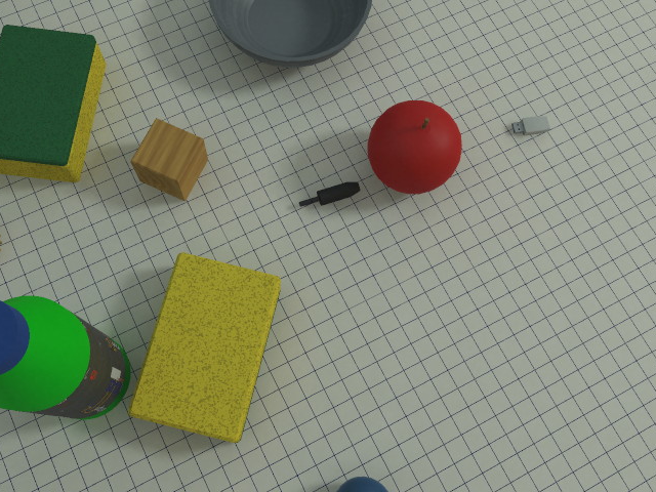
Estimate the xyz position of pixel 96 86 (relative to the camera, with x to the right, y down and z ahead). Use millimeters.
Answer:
(-158, -109, 441)

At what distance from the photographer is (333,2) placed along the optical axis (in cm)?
47.9

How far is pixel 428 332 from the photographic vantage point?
42.0 centimetres

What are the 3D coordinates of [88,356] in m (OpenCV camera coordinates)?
(-0.114, 0.052, 0.307)

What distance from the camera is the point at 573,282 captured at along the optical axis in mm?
437

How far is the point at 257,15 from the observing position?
474 mm

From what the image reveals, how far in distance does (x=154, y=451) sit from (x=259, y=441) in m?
0.063

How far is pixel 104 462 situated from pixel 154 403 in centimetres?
5.4

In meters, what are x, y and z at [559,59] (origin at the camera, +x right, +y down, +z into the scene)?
(0.170, -0.137, 0.487)

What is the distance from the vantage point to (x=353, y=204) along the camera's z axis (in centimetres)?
44.1

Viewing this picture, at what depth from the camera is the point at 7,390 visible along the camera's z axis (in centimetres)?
27.0

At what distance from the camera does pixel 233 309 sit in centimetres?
38.6

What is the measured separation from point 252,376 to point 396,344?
3.79 inches

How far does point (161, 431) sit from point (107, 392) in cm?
5.1

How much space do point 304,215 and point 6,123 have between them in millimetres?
197

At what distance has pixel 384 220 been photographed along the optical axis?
0.440 meters

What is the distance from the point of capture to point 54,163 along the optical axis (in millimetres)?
400
